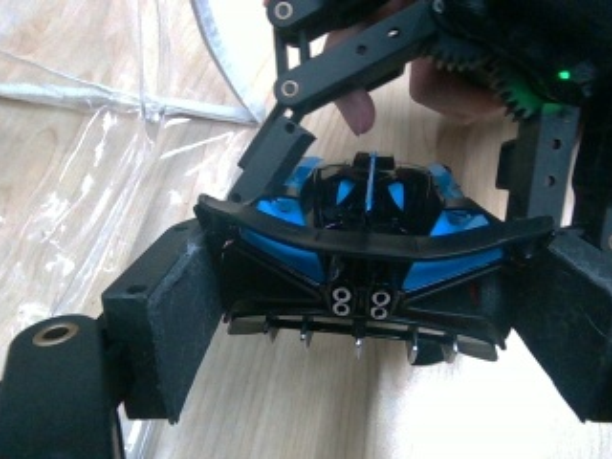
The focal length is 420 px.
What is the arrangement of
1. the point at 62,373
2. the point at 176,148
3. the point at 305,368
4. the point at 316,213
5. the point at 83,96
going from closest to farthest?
the point at 62,373 < the point at 316,213 < the point at 305,368 < the point at 176,148 < the point at 83,96

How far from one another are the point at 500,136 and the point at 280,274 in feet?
0.629

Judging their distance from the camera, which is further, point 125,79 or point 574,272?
point 125,79

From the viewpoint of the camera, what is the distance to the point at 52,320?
0.071 meters

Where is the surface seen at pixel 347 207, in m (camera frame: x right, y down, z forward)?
(0.011, -0.006, 0.107)

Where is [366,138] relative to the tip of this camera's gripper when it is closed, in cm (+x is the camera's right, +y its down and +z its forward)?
(2.0, -5.9, 12.3)

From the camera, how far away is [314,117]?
246 mm

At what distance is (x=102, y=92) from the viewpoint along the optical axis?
0.266 metres

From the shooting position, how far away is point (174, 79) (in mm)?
268

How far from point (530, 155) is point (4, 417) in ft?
0.432

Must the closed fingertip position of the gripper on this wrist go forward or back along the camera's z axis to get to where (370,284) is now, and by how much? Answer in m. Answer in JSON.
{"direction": "back", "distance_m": 0.023}

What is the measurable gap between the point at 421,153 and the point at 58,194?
0.200 m

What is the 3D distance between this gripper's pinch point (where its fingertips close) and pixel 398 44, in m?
0.062

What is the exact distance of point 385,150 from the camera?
0.231m

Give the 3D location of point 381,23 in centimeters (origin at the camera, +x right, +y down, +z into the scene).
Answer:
(2.2, -5.9, 11.8)

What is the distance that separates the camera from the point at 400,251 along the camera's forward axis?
81 millimetres

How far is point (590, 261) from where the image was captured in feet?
0.249

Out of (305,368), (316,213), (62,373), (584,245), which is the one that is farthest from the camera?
(305,368)

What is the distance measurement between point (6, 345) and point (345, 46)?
7.62 inches

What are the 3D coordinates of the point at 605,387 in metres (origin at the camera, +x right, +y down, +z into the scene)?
(0.052, 0.027, 0.069)

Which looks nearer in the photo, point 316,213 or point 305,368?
point 316,213

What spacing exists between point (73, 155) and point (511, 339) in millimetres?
249

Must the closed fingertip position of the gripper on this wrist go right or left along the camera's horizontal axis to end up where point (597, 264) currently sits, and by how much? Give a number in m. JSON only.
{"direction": "right", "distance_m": 0.039}

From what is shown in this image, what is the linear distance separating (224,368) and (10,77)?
0.244 m

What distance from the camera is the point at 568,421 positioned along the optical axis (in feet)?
0.529

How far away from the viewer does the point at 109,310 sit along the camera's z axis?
7.0 centimetres

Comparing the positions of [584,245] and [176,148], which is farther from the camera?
[176,148]
